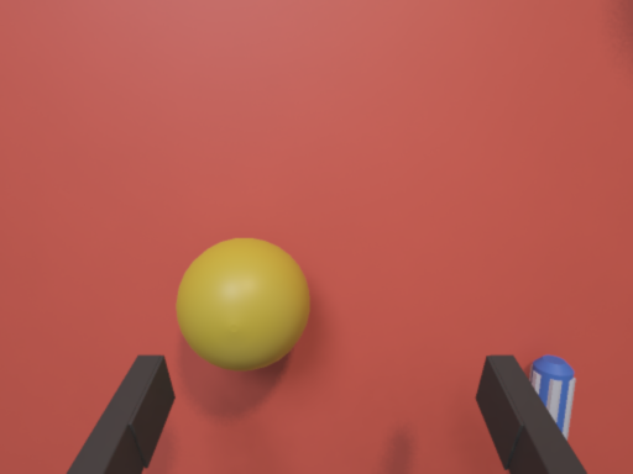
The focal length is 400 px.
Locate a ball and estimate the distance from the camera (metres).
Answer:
(242, 304), 0.110 metres

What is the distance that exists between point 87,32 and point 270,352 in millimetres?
124

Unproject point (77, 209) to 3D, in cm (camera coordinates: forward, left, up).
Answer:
(14.5, 8.8, 1.0)

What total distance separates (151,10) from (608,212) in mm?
182

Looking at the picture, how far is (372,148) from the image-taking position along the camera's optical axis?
14.5cm

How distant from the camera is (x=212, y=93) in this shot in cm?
14.0

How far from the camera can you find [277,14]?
13.6 cm

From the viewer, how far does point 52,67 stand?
0.448ft

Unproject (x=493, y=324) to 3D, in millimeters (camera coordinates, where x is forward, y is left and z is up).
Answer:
(158, -71, -35)

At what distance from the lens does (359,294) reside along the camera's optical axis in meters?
0.154

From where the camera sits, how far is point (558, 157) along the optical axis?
0.147m

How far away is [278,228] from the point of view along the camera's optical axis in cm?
14.9

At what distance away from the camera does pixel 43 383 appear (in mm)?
156

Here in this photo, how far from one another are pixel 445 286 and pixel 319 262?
0.165ft

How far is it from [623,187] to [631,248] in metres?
0.025
